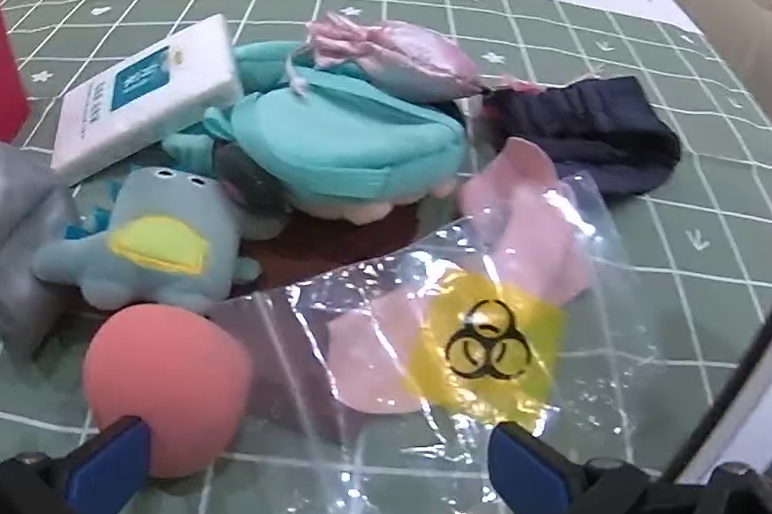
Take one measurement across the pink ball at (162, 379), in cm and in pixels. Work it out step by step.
Physical size ≈ 4.9 cm
Edges: (103, 325), (230, 441)
Size in the image = √((230 - 103)² + (441 - 325)²) = 172 px
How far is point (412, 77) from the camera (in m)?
0.232
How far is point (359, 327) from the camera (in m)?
0.209
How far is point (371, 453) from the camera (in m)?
0.186
